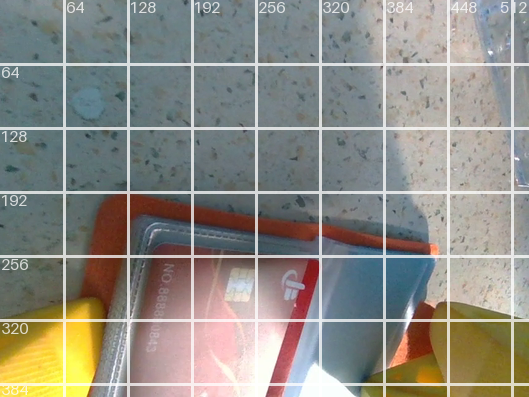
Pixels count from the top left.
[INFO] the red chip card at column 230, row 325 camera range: 0.106 m
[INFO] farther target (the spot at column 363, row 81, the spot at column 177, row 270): the spot at column 363, row 81
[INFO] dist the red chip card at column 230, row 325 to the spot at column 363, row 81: 0.096 m
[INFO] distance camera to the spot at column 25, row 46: 0.075 m
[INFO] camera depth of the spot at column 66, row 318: 0.077 m
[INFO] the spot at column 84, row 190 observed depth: 0.088 m
